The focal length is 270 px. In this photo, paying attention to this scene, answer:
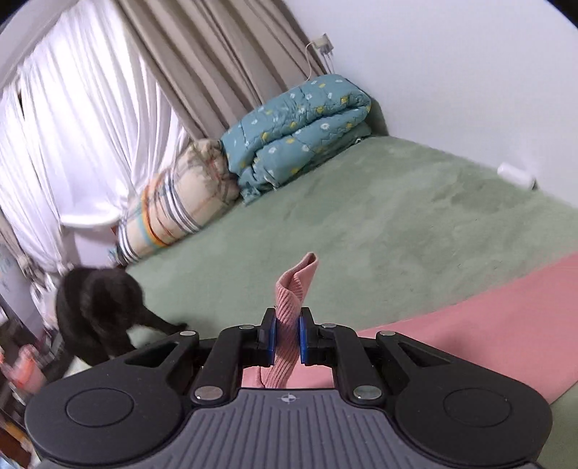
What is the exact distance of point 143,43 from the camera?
106.2 cm

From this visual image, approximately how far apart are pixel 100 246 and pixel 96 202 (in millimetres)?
434

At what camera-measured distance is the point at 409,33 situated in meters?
0.484

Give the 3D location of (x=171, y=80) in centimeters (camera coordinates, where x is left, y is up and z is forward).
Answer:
(66.4, 95.4, 118.4)

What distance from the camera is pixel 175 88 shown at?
121.6 centimetres

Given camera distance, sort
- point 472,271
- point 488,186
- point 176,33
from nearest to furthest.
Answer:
point 472,271 < point 488,186 < point 176,33

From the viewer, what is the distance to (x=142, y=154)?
4.533ft

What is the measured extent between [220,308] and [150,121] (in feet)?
4.565

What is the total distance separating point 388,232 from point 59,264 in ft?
8.436

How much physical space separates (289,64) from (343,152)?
28.76 inches

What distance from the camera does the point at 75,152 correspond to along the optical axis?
138.1 centimetres

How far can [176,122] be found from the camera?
1.335m

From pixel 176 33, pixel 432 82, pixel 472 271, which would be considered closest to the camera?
pixel 472 271

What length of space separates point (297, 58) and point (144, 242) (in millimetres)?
1272

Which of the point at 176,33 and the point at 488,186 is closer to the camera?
the point at 488,186

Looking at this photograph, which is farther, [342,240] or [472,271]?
[342,240]

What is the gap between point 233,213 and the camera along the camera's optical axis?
103.7 centimetres

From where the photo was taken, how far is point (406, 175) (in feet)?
1.947

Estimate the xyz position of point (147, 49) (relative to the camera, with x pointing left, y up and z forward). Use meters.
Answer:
(0.840, 1.188, 1.089)

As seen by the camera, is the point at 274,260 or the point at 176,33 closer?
the point at 274,260

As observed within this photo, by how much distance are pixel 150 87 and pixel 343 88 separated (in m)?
1.130

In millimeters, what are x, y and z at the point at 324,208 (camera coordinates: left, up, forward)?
(-84, 105, 658)

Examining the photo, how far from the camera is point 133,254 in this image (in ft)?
3.876
